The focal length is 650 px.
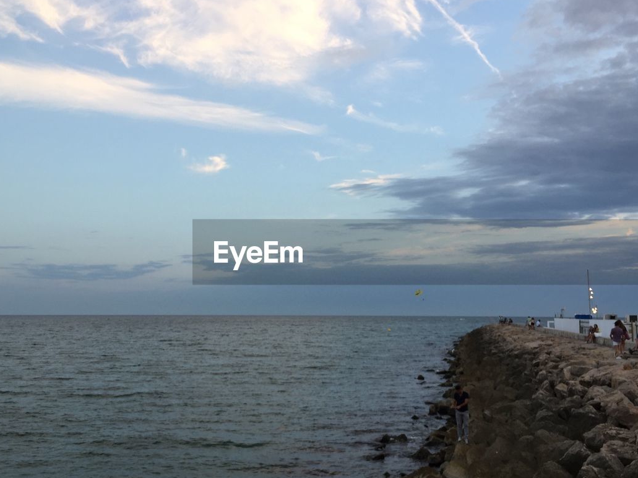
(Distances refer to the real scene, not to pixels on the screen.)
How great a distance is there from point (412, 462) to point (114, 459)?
7.92 metres

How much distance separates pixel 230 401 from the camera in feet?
92.7

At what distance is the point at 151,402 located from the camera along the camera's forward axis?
90.7 feet

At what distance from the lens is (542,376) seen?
69.6ft

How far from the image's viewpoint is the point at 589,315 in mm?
53528

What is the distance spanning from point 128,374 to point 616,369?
1223 inches

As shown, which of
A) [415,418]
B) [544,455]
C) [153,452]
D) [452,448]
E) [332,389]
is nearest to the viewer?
[544,455]

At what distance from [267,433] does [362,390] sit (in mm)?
12133

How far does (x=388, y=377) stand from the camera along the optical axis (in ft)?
128

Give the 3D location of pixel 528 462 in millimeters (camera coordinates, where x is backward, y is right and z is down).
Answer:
(-11219, 3609, 3860)

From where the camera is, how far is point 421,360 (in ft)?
176

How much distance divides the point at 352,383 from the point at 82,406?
1438 cm

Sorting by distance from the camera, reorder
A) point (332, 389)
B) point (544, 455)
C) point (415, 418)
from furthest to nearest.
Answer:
point (332, 389) > point (415, 418) > point (544, 455)

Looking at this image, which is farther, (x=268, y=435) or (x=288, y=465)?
(x=268, y=435)

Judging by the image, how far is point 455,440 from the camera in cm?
1657

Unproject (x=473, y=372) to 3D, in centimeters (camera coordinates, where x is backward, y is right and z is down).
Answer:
(-3197, 756, 658)

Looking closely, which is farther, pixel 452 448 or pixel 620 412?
pixel 452 448

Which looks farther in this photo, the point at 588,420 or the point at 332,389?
the point at 332,389

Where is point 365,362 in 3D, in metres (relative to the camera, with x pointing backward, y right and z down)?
(-50.43, 3.60, 9.62)

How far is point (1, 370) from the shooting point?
144ft

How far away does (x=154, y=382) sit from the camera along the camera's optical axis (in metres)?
35.5

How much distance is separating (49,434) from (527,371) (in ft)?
56.2

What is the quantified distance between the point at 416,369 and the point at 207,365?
15.1 m
